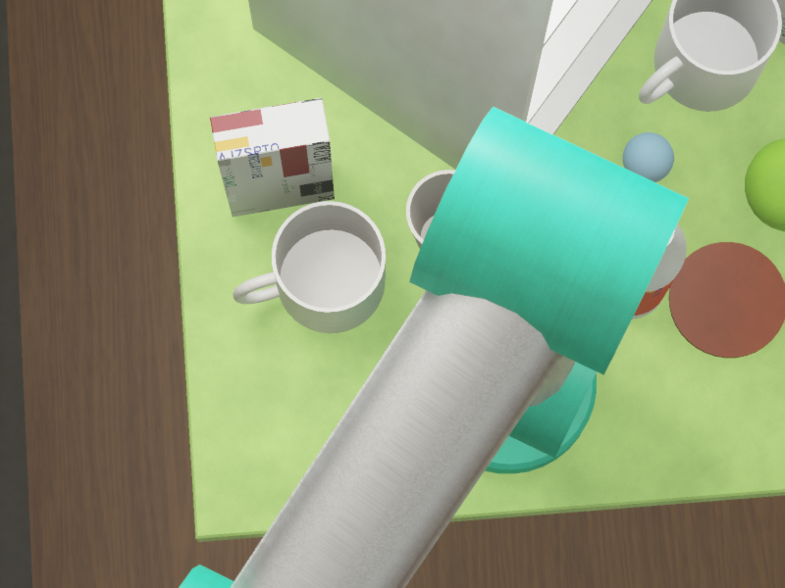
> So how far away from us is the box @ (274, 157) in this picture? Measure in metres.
The box @ (274, 157) sits about 1.69 m away.
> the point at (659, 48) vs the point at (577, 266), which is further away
Farther: the point at (659, 48)
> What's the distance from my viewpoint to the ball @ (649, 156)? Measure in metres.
It's roughly 1.81 m from the lens.
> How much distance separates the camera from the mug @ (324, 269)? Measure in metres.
The depth is 1.83 m.
